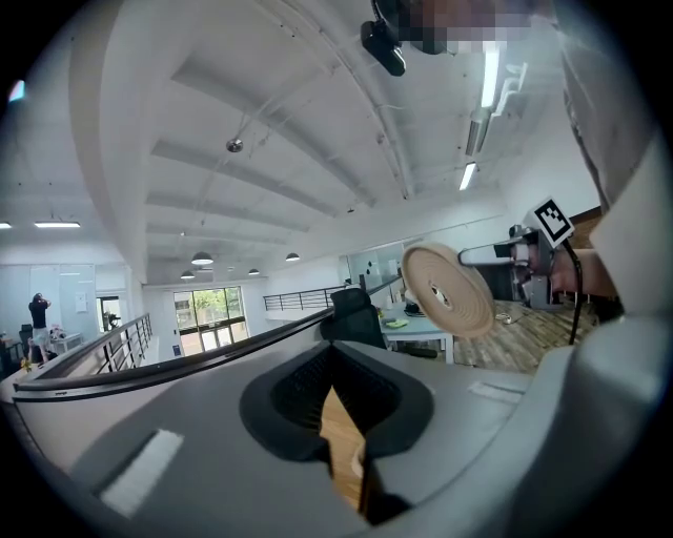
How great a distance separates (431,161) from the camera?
119.11 inches

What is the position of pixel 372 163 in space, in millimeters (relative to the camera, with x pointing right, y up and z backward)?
(924, 2413, -3247)

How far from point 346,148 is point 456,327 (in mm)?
3506

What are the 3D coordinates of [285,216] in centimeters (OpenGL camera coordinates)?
(-171.7, 181.3, -546.8)

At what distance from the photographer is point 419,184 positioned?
412.3cm

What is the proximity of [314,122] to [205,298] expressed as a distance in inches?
274.08

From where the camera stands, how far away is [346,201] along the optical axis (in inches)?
203.21

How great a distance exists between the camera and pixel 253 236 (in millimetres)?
5799

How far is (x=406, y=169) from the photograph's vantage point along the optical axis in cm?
309.1

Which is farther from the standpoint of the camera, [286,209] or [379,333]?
[286,209]

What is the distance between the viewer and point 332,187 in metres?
4.251

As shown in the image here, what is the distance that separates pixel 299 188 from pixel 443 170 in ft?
13.024

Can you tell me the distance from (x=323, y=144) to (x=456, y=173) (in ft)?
12.501

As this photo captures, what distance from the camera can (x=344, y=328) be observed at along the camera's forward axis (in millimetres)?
1006

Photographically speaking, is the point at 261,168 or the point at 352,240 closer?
the point at 261,168

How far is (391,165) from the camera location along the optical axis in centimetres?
294.2

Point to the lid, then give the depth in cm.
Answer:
(449,291), 25.4 cm

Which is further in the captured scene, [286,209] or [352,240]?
[352,240]
